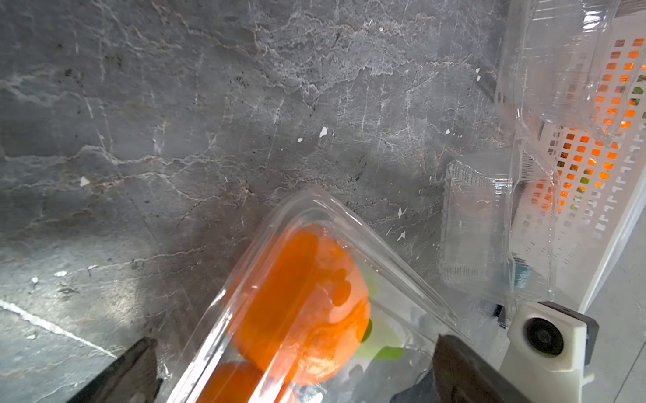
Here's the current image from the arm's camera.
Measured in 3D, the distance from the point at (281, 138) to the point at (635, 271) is 72.8 centimetres.
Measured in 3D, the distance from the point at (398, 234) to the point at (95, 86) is 22.3 centimetres.
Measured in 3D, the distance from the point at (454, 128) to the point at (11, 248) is 28.1 centimetres.
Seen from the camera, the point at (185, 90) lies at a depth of 11.1 centimetres.
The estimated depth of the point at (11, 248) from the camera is 9.1 centimetres.
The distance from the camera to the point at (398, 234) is 25.5 centimetres.
